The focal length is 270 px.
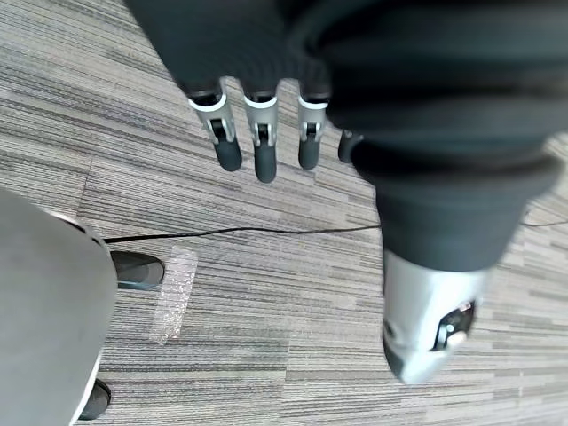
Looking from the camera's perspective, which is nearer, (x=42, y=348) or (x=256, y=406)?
(x=42, y=348)

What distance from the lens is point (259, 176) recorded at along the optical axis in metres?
0.187

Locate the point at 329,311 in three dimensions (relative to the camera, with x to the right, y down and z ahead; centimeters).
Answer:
(9.6, 22.7, 68.0)

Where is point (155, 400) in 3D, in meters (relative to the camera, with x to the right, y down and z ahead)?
(-0.258, 0.341, 0.518)

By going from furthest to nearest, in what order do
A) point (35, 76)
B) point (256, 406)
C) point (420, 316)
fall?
point (256, 406) > point (35, 76) > point (420, 316)

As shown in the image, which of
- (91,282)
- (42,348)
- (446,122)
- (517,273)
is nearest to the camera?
(446,122)

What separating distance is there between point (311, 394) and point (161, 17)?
0.742m

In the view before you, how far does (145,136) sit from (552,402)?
1.656m

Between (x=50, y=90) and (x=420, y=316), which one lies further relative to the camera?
(x=50, y=90)

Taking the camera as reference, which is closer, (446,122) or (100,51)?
(446,122)

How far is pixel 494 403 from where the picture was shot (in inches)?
35.32

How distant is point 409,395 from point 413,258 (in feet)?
2.893

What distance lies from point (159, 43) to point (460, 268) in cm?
9.8

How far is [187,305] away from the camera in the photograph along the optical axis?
55.8 cm

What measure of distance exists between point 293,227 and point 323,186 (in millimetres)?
137

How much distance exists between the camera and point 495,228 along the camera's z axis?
64 millimetres

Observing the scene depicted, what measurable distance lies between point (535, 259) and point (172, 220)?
132.5 centimetres

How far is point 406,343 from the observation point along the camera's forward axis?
0.316 feet

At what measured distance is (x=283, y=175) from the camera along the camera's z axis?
2.145ft

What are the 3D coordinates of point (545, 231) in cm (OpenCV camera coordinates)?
(105.0, 4.1, 112.5)

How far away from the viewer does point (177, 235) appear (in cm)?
55.2

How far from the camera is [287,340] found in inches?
24.88

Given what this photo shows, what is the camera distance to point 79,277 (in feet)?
0.531
